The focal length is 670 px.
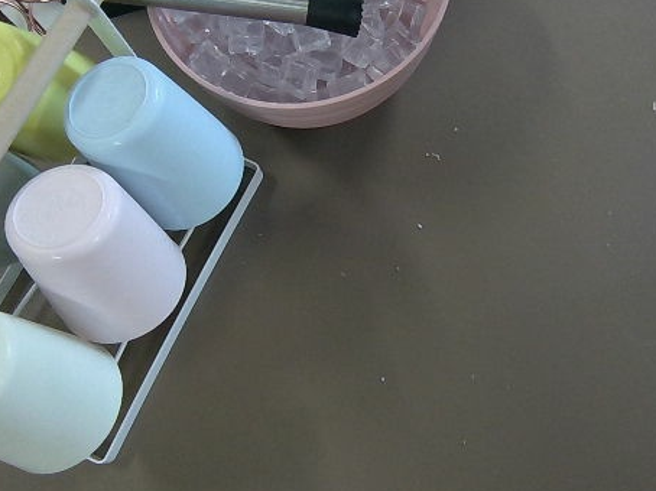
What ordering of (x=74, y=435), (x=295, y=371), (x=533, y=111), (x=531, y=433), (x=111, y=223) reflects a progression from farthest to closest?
(x=533, y=111) > (x=295, y=371) > (x=531, y=433) > (x=74, y=435) > (x=111, y=223)

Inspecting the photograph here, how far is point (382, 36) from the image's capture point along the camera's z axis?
46.6 centimetres

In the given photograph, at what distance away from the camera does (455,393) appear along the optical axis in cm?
44.0

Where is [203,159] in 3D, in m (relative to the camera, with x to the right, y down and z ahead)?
(-0.068, -0.047, 0.372)

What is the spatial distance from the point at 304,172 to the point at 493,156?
0.139 m

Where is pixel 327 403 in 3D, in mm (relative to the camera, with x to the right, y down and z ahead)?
(0, 105, 446)

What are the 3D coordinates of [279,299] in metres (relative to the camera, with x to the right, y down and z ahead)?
(-0.034, 0.038, 0.471)

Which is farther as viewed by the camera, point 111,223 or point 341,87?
point 341,87

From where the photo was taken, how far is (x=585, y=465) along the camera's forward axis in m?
0.418

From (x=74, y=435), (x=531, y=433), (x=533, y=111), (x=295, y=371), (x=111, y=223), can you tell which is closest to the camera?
(x=111, y=223)

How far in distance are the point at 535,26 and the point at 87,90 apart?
337 mm

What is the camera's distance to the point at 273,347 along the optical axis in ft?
1.513

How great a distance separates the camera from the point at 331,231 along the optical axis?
0.481 m

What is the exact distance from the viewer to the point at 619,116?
1.584 feet

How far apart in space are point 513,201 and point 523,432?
6.26 inches

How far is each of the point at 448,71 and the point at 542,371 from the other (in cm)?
23.3

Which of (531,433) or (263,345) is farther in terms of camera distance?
(263,345)

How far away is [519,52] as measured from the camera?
50.6 centimetres

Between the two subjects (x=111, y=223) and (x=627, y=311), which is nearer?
(x=111, y=223)

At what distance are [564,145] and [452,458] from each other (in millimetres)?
235

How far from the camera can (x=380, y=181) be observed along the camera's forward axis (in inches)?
19.22

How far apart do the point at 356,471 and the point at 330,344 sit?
0.084 metres

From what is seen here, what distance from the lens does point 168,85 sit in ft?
1.148
